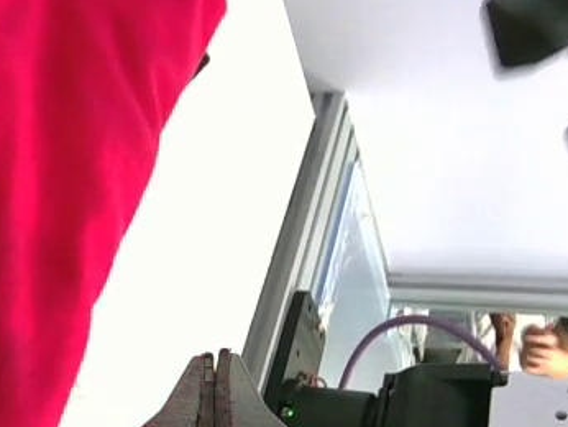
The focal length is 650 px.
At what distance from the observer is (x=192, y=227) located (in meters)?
0.337

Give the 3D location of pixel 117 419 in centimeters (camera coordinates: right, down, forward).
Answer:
(-7.3, 9.0, 26.9)

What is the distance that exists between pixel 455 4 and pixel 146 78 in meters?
0.392

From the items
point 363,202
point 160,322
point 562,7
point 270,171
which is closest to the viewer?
point 562,7

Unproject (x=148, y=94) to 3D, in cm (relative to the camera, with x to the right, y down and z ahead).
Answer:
(-4.2, -3.6, 19.9)

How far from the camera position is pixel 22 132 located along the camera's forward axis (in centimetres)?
16.6

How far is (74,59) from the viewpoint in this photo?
0.590ft

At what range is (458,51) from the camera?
1.835 ft

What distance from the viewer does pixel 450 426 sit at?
0.375 metres

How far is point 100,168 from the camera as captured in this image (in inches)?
7.25

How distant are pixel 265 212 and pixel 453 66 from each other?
24.0 cm

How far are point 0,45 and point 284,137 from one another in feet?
1.019

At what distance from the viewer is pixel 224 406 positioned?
103 millimetres

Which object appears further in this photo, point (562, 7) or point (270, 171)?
point (270, 171)

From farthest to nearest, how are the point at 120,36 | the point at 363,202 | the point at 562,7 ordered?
the point at 363,202 > the point at 120,36 > the point at 562,7

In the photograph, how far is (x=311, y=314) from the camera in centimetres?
49.0

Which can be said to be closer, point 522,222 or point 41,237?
point 41,237

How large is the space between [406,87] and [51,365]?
48.3 cm

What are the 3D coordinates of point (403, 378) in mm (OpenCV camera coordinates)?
(75, 105, 409)

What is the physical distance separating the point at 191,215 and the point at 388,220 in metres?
0.429

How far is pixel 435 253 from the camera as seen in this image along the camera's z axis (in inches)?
29.74

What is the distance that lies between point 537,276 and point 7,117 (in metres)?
0.688
